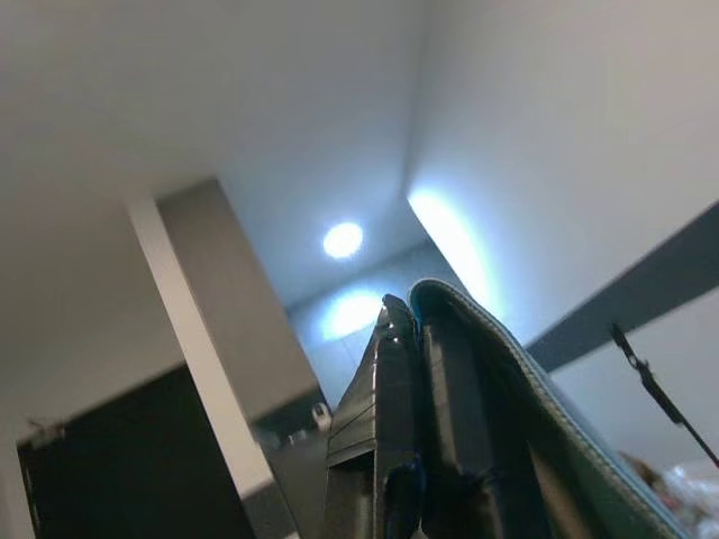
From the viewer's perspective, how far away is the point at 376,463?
62 millimetres

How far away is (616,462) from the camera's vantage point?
61 mm

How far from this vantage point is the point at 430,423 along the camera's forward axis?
0.067 meters

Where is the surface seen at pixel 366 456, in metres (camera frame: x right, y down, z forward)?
(0.001, 0.027, 0.065)

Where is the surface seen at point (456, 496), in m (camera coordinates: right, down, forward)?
(0.013, 0.031, 0.062)

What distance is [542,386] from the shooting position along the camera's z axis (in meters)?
0.068

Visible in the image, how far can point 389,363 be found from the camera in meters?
0.075

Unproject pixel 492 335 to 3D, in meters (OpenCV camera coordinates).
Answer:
(0.022, 0.011, 0.076)

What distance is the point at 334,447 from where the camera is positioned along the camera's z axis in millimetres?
73

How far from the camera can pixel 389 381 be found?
72 mm

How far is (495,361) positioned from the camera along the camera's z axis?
0.245ft

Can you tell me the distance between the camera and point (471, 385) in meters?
0.071
